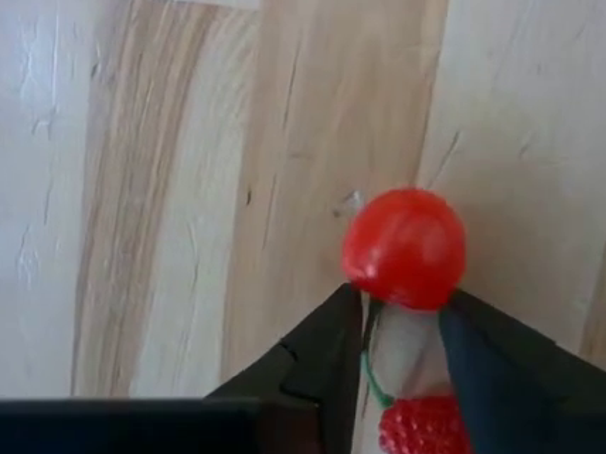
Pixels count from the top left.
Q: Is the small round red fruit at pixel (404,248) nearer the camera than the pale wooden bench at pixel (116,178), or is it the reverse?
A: small round red fruit
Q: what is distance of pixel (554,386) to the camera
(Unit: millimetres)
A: 57
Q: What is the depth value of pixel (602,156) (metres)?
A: 0.09
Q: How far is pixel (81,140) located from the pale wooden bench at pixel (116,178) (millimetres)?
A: 14
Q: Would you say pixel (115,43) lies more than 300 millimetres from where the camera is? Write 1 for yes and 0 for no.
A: 0
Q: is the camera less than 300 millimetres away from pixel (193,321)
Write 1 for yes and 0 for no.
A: 1
